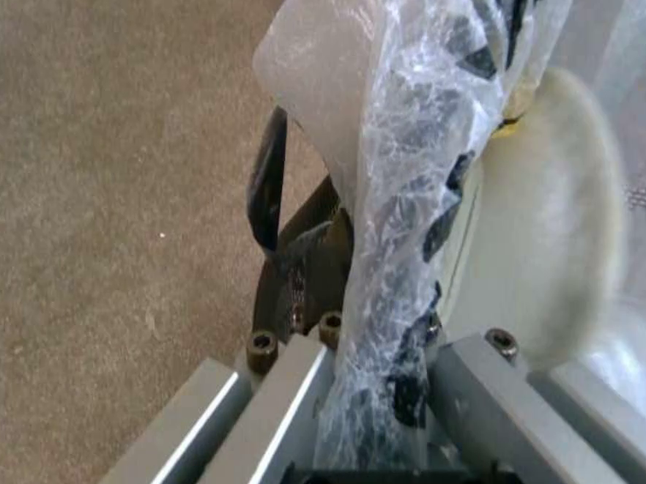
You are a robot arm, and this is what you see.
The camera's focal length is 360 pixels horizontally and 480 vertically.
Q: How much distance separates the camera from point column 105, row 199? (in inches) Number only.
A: 16.4
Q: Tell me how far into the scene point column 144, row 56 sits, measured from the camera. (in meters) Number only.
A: 0.496
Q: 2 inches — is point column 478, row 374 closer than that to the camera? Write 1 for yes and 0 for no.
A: 0
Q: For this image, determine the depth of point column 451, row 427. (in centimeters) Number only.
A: 9.2
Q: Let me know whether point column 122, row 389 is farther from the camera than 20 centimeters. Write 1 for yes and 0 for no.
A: 1
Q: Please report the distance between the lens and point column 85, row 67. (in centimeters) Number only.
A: 46.8
